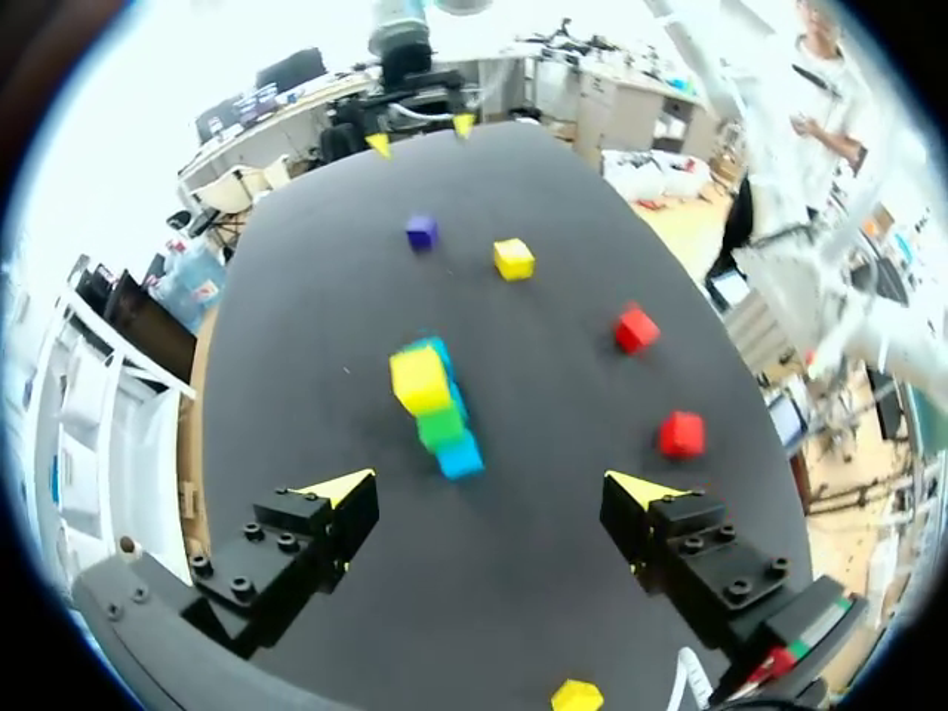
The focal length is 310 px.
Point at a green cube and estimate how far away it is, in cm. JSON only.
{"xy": [442, 425], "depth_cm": 21.2}
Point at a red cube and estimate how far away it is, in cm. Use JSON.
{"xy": [637, 332], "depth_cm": 27.9}
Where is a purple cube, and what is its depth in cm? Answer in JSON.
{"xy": [422, 228], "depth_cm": 35.3}
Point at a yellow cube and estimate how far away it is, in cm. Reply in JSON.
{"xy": [514, 259], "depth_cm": 32.5}
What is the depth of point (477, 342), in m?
0.313
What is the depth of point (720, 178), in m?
1.986
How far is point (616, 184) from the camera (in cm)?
156.8
